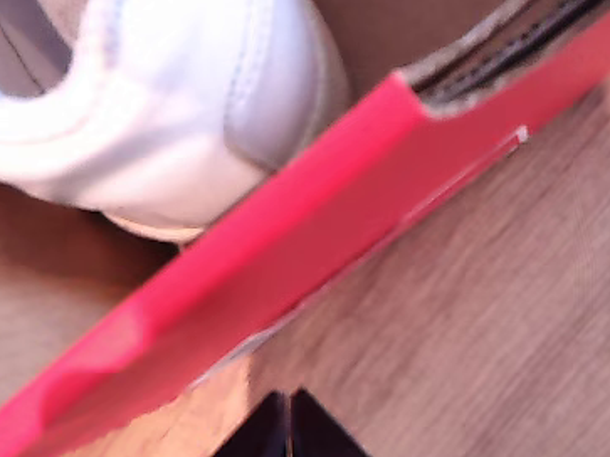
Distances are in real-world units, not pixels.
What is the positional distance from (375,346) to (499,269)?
0.122ft

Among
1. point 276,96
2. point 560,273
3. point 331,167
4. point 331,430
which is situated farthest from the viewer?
point 560,273

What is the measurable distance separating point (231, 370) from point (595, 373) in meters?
0.093

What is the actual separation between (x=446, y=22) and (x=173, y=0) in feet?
0.293

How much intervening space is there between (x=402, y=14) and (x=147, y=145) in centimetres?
9.1

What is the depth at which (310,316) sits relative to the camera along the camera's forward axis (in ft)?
0.668

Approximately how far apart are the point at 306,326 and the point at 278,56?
86 millimetres

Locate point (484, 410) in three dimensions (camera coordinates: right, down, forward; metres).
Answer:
(0.045, 0.046, 0.191)

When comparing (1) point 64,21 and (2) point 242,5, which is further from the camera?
(1) point 64,21

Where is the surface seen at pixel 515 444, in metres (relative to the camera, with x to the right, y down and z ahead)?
(0.052, 0.054, 0.189)

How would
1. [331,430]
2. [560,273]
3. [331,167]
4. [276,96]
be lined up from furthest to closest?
1. [560,273]
2. [276,96]
3. [331,430]
4. [331,167]

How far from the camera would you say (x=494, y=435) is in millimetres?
190

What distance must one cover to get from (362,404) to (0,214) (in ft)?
0.337

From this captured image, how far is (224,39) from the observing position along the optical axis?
131 millimetres

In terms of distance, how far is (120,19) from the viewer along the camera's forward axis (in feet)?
0.390

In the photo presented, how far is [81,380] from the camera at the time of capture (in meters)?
0.092

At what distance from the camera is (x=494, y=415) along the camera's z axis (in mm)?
190

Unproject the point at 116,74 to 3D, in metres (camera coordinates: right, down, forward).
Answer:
(-0.030, -0.025, 0.121)

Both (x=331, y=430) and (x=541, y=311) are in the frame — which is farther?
(x=541, y=311)

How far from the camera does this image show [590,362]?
0.184m

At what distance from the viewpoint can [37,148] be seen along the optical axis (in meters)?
0.131

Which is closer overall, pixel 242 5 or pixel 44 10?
pixel 242 5

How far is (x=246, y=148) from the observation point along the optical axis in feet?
0.466
